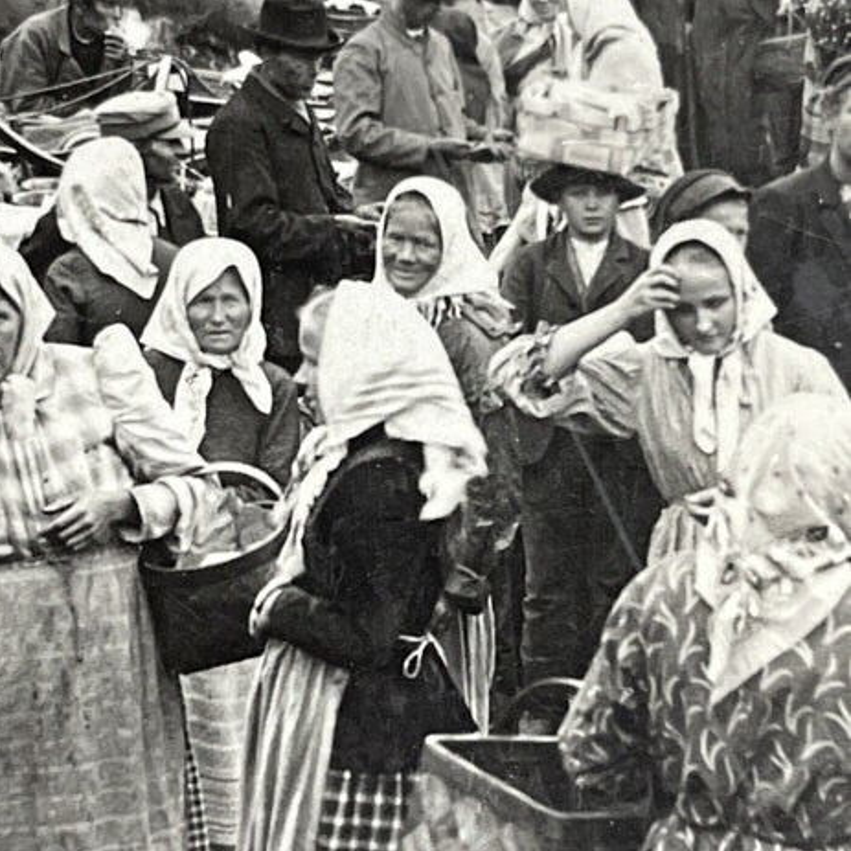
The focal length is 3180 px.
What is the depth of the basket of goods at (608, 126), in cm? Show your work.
Opposite edges: (516, 119), (676, 136)
Actual size ≈ 37.1 cm
Size in pixels = √((676 − 516)² + (136 − 119)²) = 161 px
Depth = focal length × actual size / size in pixels = 3180 × 37.1 / 161 = 732.8 cm
